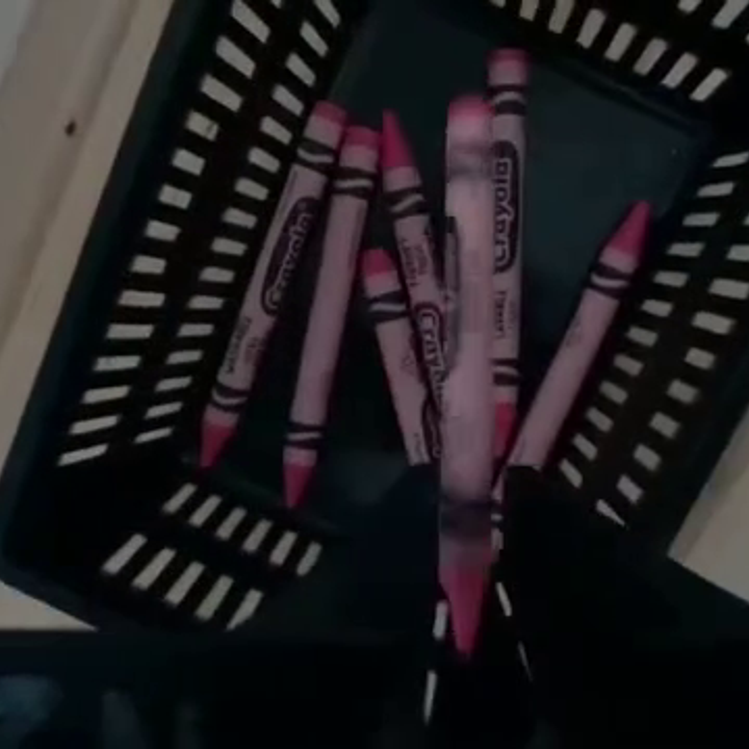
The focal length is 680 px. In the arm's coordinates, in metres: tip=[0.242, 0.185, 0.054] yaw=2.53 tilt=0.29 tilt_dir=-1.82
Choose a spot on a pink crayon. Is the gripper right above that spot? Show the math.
Pink crayon: pixel (385, 304)
Going straight down, the gripper lands at: (487, 446)
Gap right in the image ≈ -0.024 m
Gap up in the image ≈ 0.034 m
Image right, in the arm's axes = (cos(yaw), sin(yaw)) = (cos(2.53), sin(2.53)) = (-0.819, 0.574)
Image up, in the arm's axes = (-sin(yaw), cos(yaw)) = (-0.574, -0.819)
Move = gap right * image right + gap up * image up = -0.024 * (-0.819, 0.574) + 0.034 * (-0.574, -0.819) = (0.000, -0.042) m
New position = tip + move = (0.242, 0.185) + (0.000, -0.042) = (0.242, 0.143) m
Distance to move = sqrt(0.000^2 + (-0.042)^2) = 0.042 m
Lined up (within 0.02 m)? 0.042 >= 0.02, so no
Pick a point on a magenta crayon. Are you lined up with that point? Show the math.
Magenta crayon: pixel (306, 179)
Going straight down, the gripper lands at: (487, 446)
Gap right in the image ≈ -0.041 m
Gap up in the image ≈ 0.063 m
Image right, in the arm's axes = (cos(yaw), sin(yaw)) = (cos(2.53), sin(2.53)) = (-0.819, 0.574)
Image up, in the arm's axes = (-sin(yaw), cos(yaw)) = (-0.574, -0.819)
Move = gap right * image right + gap up * image up = -0.041 * (-0.819, 0.574) + 0.063 * (-0.574, -0.819) = (-0.003, -0.075) m
New position = tip + move = (0.242, 0.185) + (-0.003, -0.075) = (0.239, 0.110) m
Distance to move = sqrt((-0.003)^2 + (-0.075)^2) = 0.075 m
Lined up (within 0.02 m)? 0.075 >= 0.02, so no
